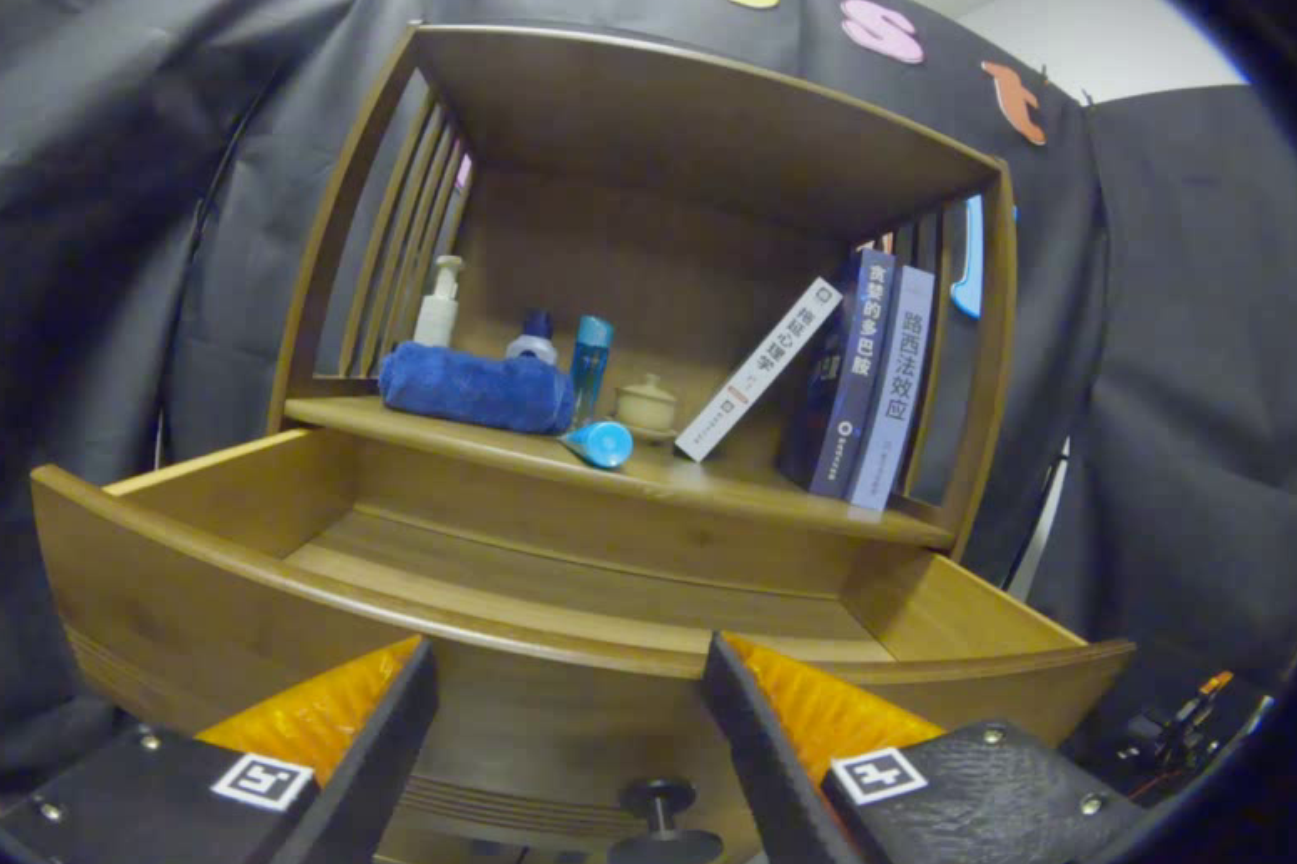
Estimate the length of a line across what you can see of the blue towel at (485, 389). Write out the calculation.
Actual size: about 16.4 cm
Edge pixels: (381, 377), (572, 399)
Size in pixels = sqrt((572 - 381)^2 + (399 - 377)^2) = 192 px
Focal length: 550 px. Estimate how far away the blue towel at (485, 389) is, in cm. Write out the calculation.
Distance from the camera = focal length * actual size / size in pixels = 550 * 16.4 / 192 = 47.0 cm
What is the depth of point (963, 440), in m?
0.375
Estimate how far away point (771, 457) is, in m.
0.685
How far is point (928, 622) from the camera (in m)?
0.343
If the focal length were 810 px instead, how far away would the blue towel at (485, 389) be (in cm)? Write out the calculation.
Distance from the camera = focal length * actual size / size in pixels = 810 * 16.4 / 192 = 69.2 cm
